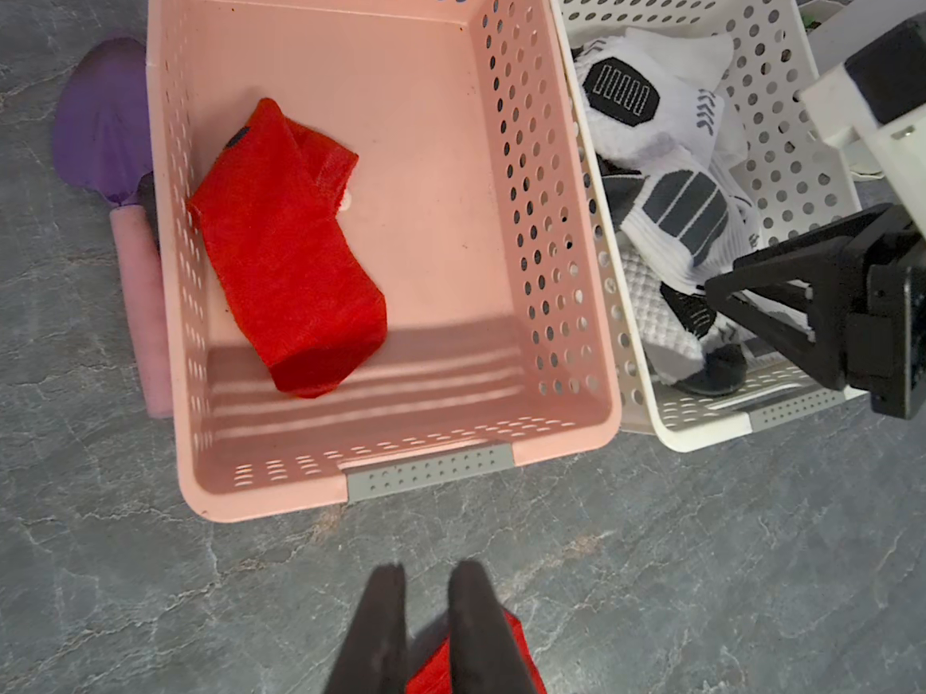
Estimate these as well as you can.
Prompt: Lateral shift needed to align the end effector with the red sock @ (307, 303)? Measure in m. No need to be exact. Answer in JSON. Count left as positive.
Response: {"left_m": 0.06}

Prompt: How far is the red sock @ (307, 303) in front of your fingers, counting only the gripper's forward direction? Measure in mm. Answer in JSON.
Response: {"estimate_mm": 206}

